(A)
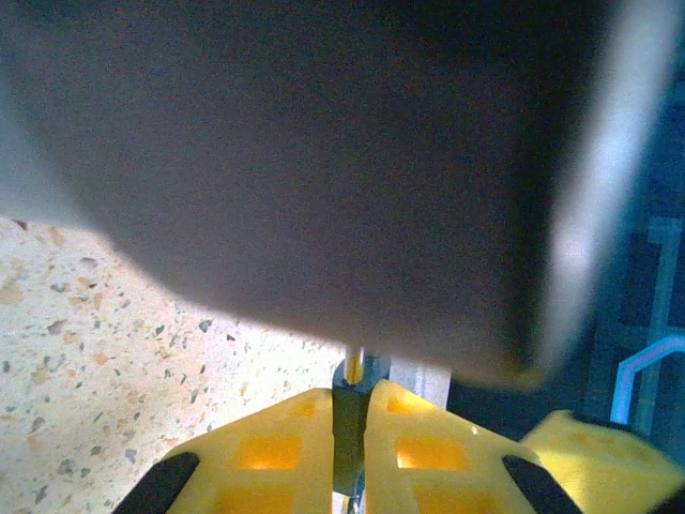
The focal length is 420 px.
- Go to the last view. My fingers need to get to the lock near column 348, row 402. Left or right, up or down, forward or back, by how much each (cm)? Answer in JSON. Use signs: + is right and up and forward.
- {"right_cm": 0.0, "up_cm": 1.0, "forward_cm": -0.8}
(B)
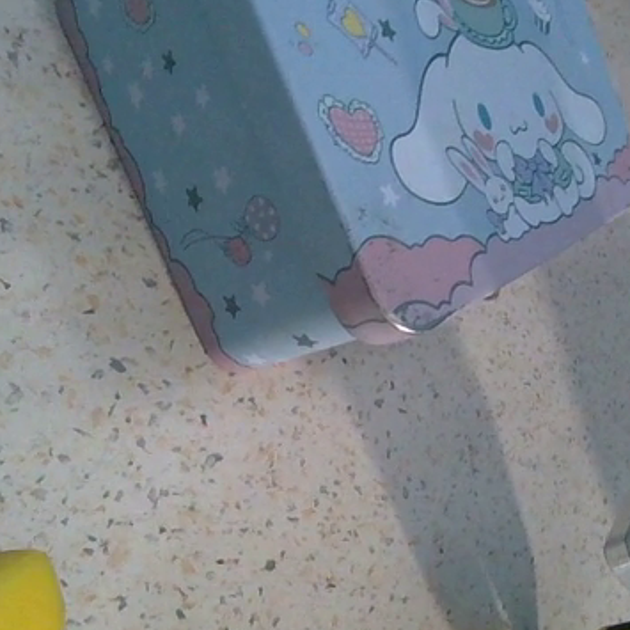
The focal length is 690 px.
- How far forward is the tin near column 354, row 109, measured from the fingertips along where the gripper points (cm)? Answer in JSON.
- {"value_cm": 9.9}
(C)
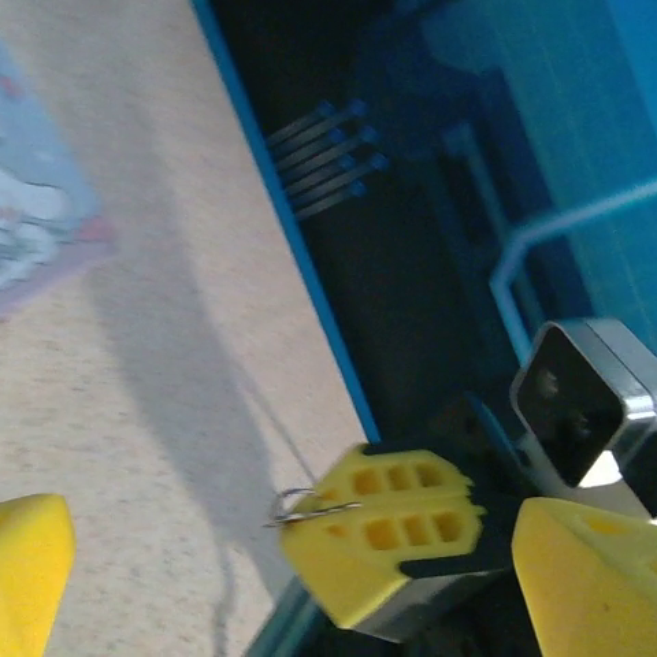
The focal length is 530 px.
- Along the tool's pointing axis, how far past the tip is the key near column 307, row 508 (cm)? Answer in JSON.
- {"value_cm": 5.8}
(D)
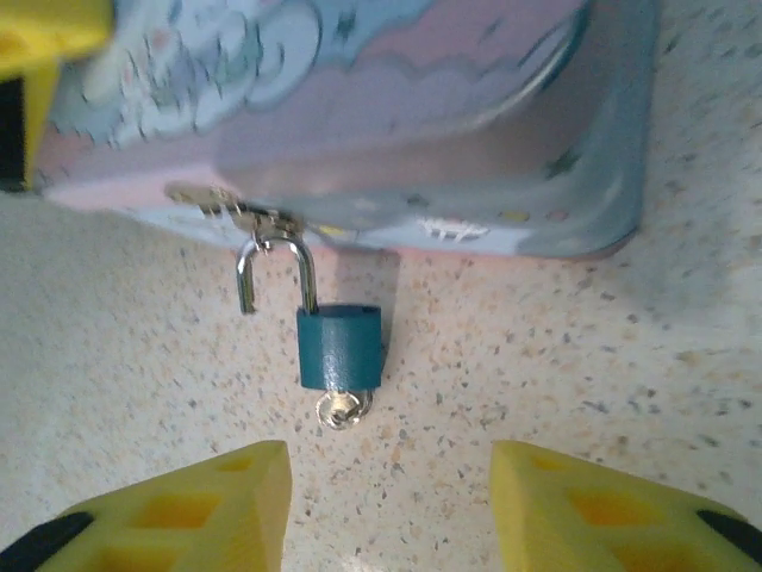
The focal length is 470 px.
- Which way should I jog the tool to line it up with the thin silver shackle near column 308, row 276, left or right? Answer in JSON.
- {"value": "left"}
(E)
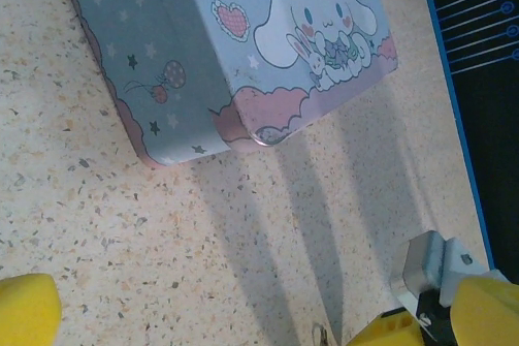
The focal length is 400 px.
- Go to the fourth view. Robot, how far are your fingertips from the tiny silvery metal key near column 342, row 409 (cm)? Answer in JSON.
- {"value_cm": 5.8}
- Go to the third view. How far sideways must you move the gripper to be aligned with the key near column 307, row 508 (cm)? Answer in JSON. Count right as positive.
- {"right_cm": 0.5}
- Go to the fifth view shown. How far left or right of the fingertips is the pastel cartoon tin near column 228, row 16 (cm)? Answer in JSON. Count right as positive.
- {"right_cm": -1.0}
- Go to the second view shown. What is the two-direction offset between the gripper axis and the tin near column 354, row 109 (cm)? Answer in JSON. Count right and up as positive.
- {"right_cm": -1.1, "up_cm": 4.7}
